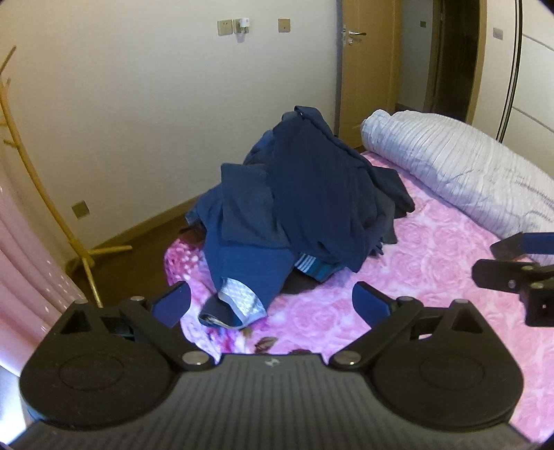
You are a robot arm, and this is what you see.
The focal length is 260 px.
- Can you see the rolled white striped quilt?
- yes
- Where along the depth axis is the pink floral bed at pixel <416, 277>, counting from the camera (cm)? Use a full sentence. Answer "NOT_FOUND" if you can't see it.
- The range from the camera to the pink floral bed at pixel <416, 277> is 48.8cm.
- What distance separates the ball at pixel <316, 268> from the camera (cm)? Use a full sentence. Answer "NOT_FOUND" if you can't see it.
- NOT_FOUND
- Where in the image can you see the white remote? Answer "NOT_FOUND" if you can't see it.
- NOT_FOUND
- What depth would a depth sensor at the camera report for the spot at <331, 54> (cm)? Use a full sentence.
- The z-distance from the camera to the spot at <331, 54> is 152.9cm.
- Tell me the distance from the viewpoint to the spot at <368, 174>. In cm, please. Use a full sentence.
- Relative to the camera, the spot at <368, 174> sits at a depth of 53.0cm.
